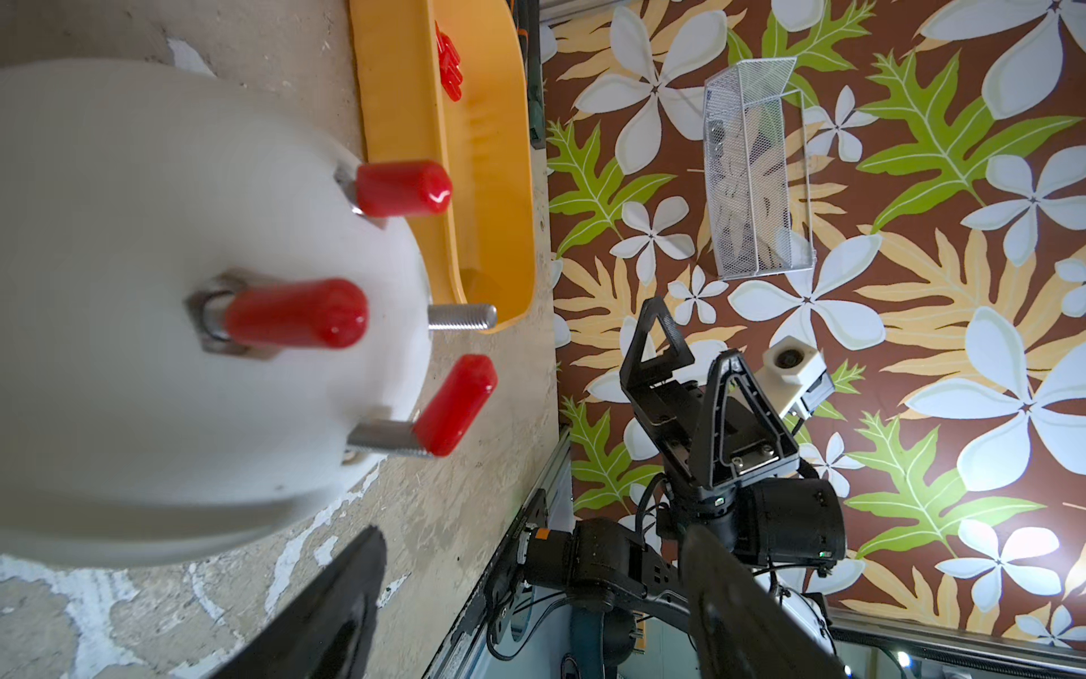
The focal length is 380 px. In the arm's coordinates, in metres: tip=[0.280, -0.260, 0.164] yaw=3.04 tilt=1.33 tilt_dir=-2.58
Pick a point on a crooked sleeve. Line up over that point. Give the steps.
Crooked sleeve: pixel (455, 405)
Where the gripper would land: (145, 503)
Gap right in the picture: about -0.015 m (as if seen from straight overhead; perspective puts the point's pixel right of the landing spot)
Gap up in the picture: about 0.033 m
Picture right, in the arm's axes = (cos(yaw), sin(yaw)) = (cos(3.04), sin(3.04)) = (-0.995, 0.101)
Picture up, in the arm's axes = (-sin(yaw), cos(yaw)) = (-0.101, -0.995)
Move = gap right * picture right + gap up * picture up = -0.015 * (-0.995, 0.101) + 0.033 * (-0.101, -0.995) = (0.012, -0.034) m
Target = tip + move = (0.280, -0.260) + (0.012, -0.034) = (0.292, -0.294) m
Distance to move = sqrt(0.012^2 + (-0.034)^2) = 0.036 m
Lined up already (within 0.02 m)? 0.036 >= 0.02, so no
